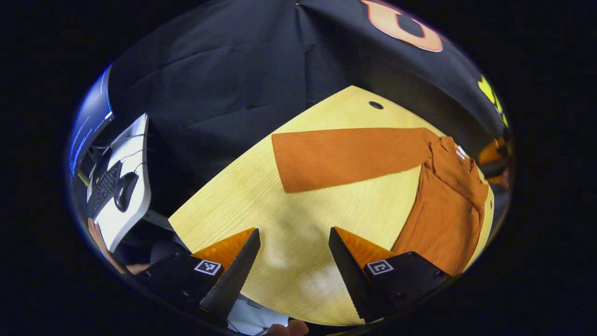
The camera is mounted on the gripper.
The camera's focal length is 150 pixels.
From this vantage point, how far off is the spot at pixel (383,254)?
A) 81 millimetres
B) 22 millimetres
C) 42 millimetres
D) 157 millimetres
A)
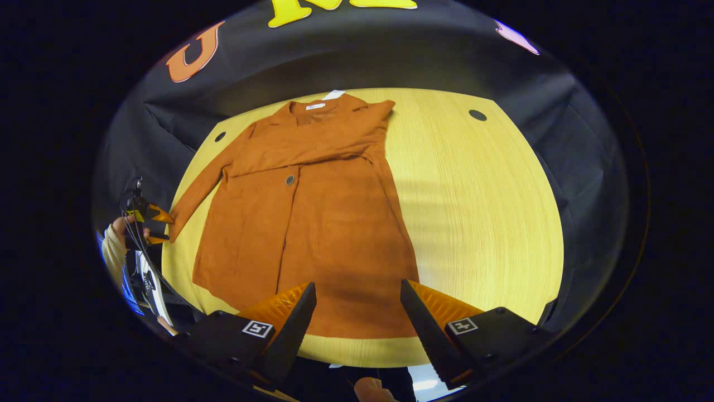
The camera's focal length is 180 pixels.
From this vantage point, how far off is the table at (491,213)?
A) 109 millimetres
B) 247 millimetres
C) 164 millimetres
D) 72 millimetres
B)
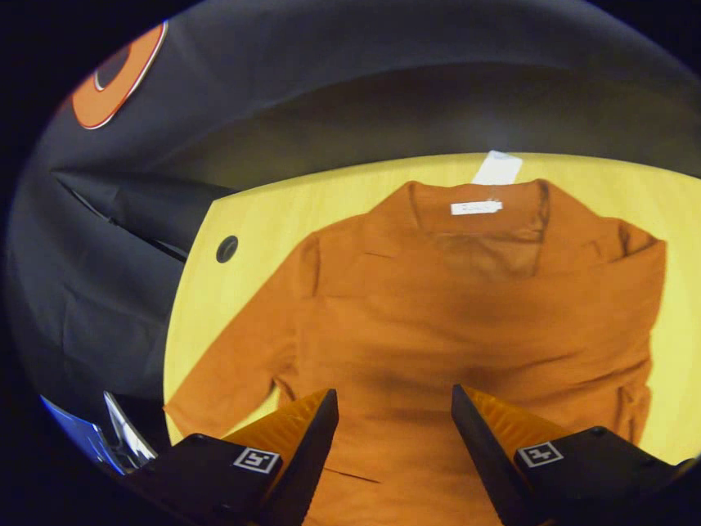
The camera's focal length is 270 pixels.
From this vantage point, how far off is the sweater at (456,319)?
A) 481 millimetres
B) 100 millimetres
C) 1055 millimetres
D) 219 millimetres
D)
